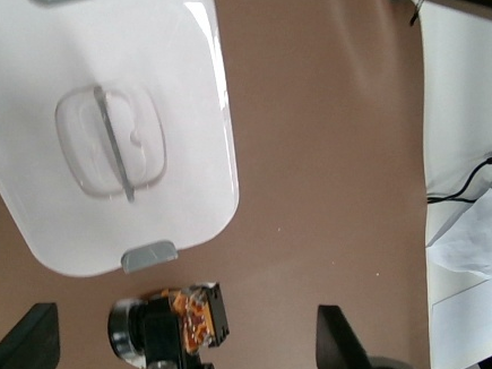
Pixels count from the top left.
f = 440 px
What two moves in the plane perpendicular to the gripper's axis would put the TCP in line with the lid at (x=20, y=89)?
Left 15.9 cm, up 10.7 cm
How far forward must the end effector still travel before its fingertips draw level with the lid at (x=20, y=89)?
Roughly 22.4 cm
